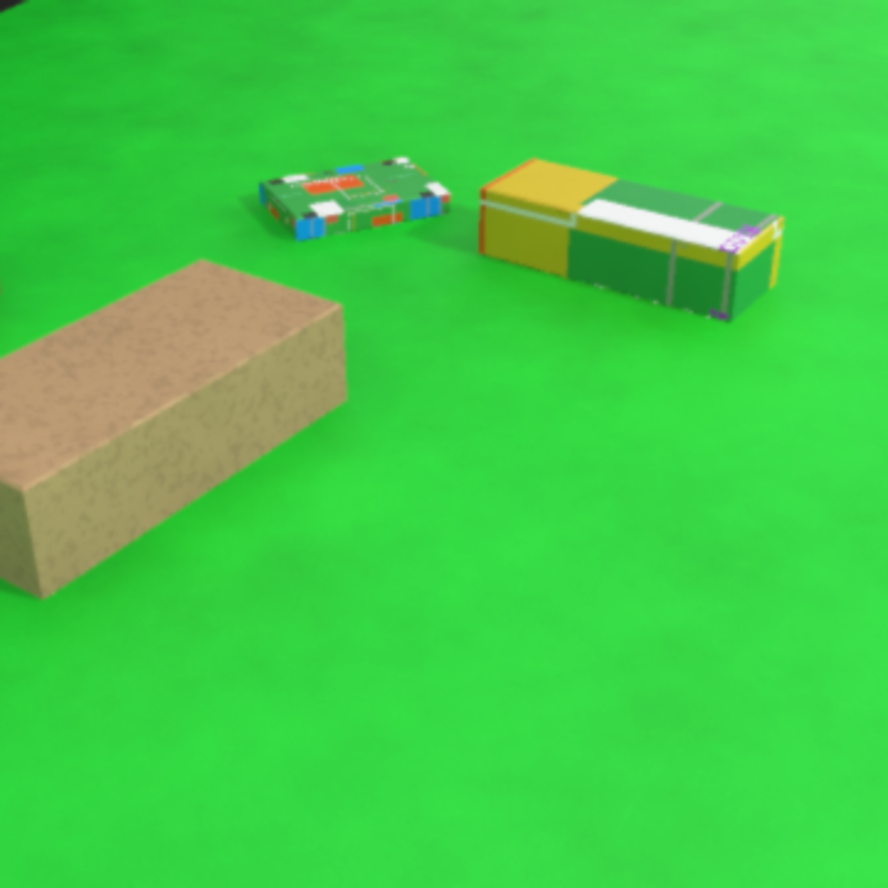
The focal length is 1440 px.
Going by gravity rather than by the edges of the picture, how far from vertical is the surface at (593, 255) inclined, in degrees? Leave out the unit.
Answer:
0
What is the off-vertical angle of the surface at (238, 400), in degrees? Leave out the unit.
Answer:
0
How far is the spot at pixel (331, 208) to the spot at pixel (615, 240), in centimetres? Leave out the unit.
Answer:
12
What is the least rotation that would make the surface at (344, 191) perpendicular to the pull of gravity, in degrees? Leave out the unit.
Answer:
0
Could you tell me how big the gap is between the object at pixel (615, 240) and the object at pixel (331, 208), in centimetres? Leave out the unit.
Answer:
3
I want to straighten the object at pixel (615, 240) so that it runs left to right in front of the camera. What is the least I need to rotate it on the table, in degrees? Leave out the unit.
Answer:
34
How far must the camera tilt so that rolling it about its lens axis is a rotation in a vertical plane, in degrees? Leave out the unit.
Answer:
32
